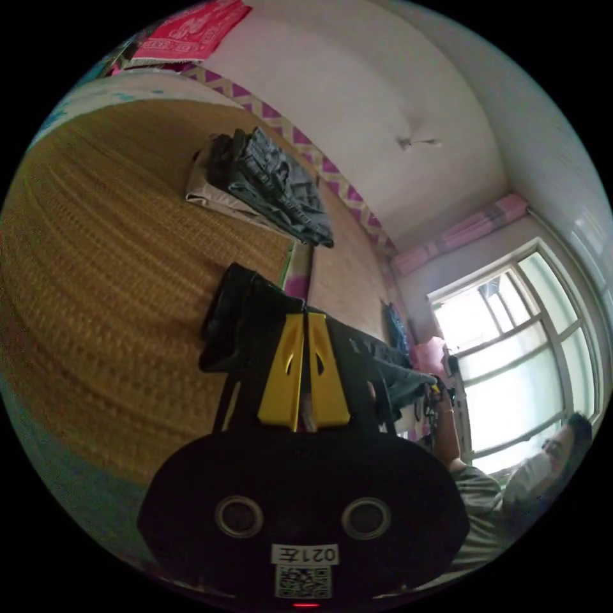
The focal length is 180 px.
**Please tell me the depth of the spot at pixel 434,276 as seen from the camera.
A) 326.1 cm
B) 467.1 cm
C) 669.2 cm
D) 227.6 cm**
D

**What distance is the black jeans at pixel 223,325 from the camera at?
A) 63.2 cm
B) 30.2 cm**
B

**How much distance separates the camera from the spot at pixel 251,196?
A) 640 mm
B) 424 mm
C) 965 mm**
B

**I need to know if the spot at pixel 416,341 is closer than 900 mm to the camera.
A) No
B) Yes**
A

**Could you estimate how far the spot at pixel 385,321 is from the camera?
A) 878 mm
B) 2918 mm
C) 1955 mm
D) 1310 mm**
D

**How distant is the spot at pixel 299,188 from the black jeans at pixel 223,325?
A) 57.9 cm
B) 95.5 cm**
A

